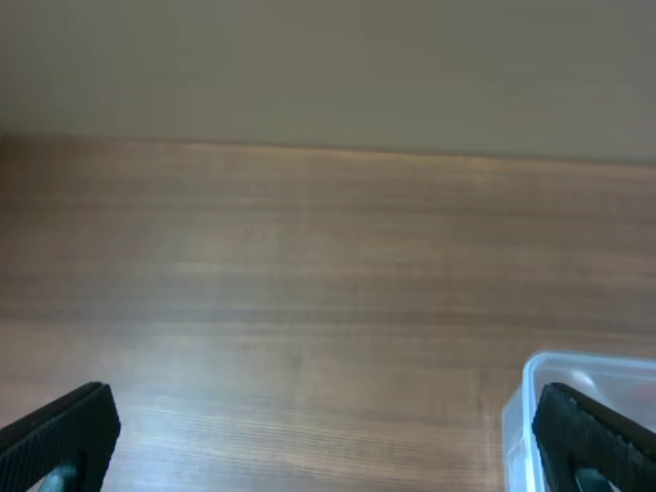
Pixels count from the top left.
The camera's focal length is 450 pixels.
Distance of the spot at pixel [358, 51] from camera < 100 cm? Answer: yes
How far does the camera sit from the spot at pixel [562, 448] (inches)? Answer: 3.4 in or so.
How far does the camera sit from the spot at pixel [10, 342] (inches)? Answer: Somewhere near 17.2 in.
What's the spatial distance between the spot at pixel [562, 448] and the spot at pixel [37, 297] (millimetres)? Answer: roughly 520 mm
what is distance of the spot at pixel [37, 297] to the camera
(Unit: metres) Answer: About 0.466 m.
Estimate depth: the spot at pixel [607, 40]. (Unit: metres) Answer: About 0.434 m.
